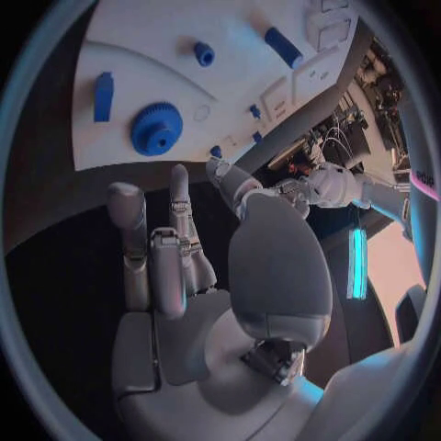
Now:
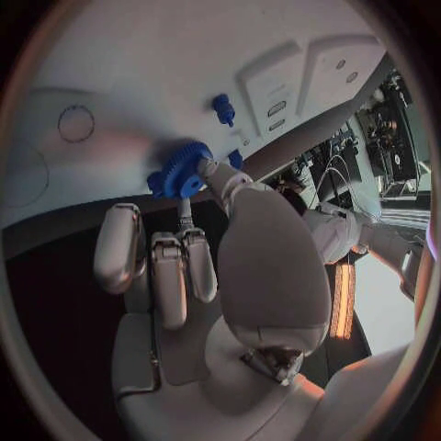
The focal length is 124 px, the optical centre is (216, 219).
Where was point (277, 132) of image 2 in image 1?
[282, 117]
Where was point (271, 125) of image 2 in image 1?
[277, 114]
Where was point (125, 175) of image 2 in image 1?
[203, 145]
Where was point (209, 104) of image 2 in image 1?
[247, 109]
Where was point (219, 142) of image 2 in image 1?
[249, 127]
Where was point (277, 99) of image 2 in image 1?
[279, 101]
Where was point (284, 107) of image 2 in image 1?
[283, 103]
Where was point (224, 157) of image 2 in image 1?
[249, 137]
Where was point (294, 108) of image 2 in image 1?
[290, 103]
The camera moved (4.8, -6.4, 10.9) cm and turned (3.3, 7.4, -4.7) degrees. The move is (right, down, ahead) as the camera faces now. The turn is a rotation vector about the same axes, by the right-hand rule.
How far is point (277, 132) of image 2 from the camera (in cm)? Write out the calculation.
In image 1: (282, 117)
Lens distortion: too large to triangulate
Depth by eye: about 16.8 cm
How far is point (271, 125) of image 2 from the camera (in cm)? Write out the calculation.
In image 1: (277, 114)
Lens distortion: too large to triangulate
Depth by eye: about 13.6 cm
